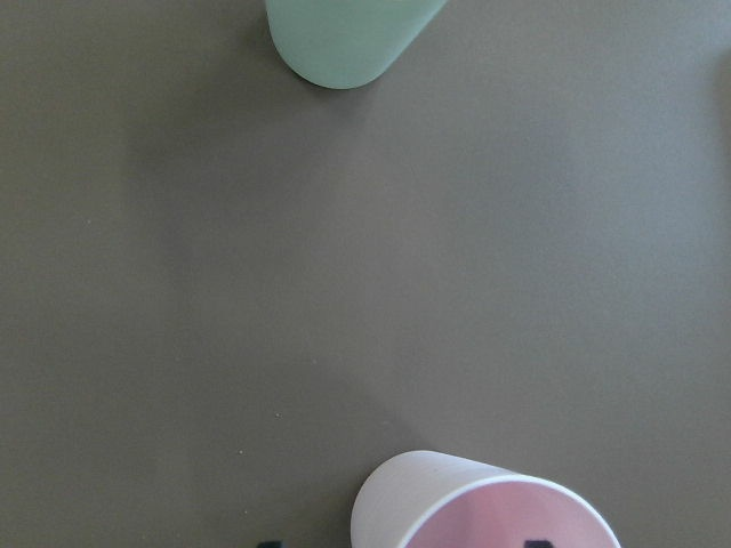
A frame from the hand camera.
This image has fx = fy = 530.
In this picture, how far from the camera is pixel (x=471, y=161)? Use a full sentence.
The z-distance from the camera to pixel (x=471, y=161) is 0.246 metres.
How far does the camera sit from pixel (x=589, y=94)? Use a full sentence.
Pixel (x=589, y=94) has a depth from the camera of 0.264 metres.
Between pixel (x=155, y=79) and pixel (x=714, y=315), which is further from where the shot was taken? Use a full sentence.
Looking at pixel (x=714, y=315) and pixel (x=155, y=79), the one further back is pixel (x=714, y=315).
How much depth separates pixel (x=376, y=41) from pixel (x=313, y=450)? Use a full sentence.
The depth of pixel (x=313, y=450) minus the depth of pixel (x=376, y=41) comes out to 0.029 metres.
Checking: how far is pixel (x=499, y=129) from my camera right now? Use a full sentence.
Pixel (x=499, y=129) sits 0.251 metres from the camera.
